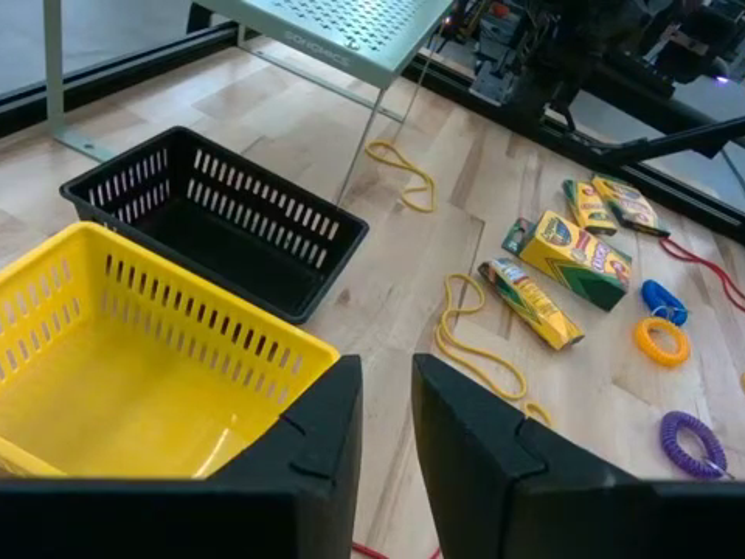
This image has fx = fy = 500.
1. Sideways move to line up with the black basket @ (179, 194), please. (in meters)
0.130m left
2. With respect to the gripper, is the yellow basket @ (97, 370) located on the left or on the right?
Left
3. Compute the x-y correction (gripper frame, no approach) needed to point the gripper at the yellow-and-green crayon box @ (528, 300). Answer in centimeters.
13.7cm right; 9.5cm down
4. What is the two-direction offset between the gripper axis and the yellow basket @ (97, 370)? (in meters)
0.139m left; 0.075m down
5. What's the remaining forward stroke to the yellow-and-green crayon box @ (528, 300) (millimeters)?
279mm
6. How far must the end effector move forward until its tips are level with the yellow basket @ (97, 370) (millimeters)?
132mm
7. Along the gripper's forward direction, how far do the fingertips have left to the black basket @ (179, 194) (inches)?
10.4in
